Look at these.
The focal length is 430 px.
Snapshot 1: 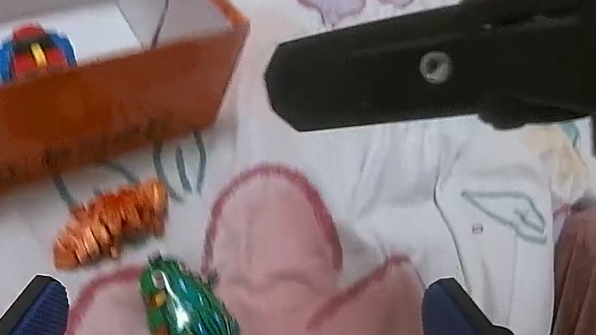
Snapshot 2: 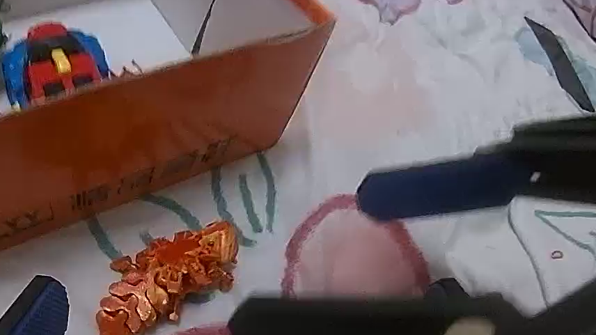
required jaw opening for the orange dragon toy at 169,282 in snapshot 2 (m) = 0.033
